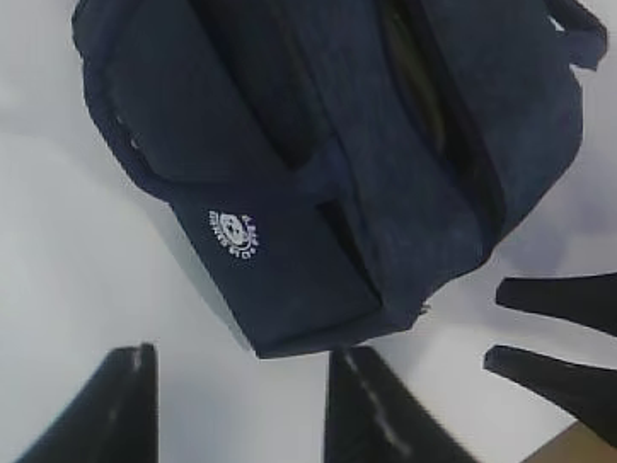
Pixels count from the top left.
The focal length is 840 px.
[request] What depth does the camera see the point at (305, 80) at? In meters, please. Leave out the unit.
[reply] 0.300
[request] i need the depth for the point at (307, 157)
In meters, please. Leave out the unit.
[reply] 0.315
[request] Camera-to-point at (486, 152) range? In meters, please. Leave out the unit.
[reply] 0.345
[request] Estimate how far the point at (358, 339) lies from the point at (74, 51) in the physical scene. In meters, please. Leave out the unit.
[reply] 0.234
[request] What's the length of the vector from the point at (305, 80) to the point at (350, 194)? In meters, please. Leave out the unit.
[reply] 0.046
[request] depth from camera for the point at (358, 339)
In meters, please. Leave out the unit.
[reply] 0.377
[request] Which is at less depth: the point at (74, 51) or the point at (254, 125)?
[reply] point at (254, 125)
[request] Give me the depth of the point at (350, 194). In meters, please. Leave out the unit.
[reply] 0.313
